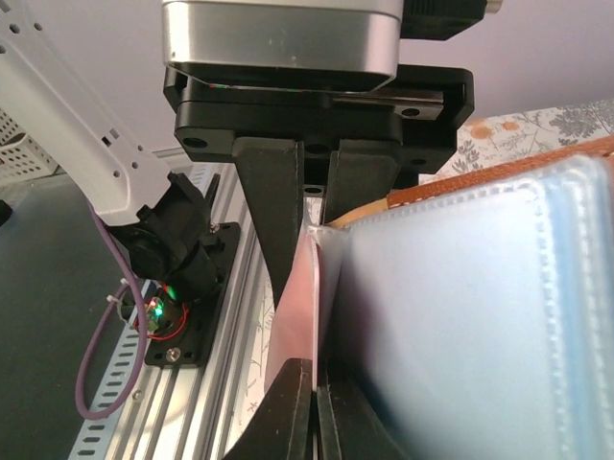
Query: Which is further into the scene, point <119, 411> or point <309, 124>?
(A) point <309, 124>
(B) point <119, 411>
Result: B
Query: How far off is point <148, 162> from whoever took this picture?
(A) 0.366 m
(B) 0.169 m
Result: A
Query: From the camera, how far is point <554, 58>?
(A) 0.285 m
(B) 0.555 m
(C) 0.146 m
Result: B
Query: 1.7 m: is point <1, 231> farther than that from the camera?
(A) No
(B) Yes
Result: A
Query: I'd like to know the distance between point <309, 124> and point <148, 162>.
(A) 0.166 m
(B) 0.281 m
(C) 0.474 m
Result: B
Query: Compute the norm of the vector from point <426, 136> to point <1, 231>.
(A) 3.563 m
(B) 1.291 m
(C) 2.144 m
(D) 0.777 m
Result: D
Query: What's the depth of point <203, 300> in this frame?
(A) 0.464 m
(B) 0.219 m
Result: A
